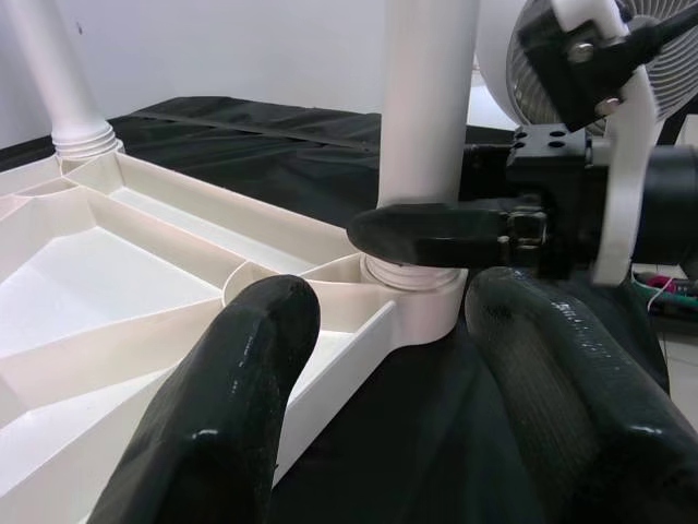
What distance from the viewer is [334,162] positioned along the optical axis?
0.429m

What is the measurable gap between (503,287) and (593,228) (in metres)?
0.091

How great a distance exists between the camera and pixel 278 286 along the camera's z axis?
8.9cm

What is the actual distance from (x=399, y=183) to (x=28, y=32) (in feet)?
1.323

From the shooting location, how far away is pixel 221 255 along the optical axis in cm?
25.1

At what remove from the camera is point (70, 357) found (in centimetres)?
19.5

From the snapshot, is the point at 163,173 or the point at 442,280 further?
the point at 163,173

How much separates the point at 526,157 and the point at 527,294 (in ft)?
0.324

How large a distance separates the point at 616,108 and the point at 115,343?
0.218 metres

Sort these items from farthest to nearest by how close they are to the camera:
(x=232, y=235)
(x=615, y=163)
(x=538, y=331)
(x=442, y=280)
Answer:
1. (x=232, y=235)
2. (x=442, y=280)
3. (x=615, y=163)
4. (x=538, y=331)

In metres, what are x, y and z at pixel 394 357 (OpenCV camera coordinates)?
(0.021, 0.049, 0.222)

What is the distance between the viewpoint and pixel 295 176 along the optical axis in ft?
1.323

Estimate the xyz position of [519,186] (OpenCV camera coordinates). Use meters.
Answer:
(0.064, -0.028, 0.167)

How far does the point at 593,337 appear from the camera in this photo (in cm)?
6.5

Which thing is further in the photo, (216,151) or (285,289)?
(216,151)

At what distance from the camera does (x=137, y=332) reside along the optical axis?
20.2 cm

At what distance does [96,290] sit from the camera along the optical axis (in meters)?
0.265

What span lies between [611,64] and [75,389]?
243 mm

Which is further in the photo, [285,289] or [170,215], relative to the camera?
[170,215]

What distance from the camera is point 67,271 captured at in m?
0.285

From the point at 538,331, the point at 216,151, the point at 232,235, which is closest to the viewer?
the point at 538,331

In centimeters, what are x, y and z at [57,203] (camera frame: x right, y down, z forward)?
(-21.4, -4.1, 31.9)

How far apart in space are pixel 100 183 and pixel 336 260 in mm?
256
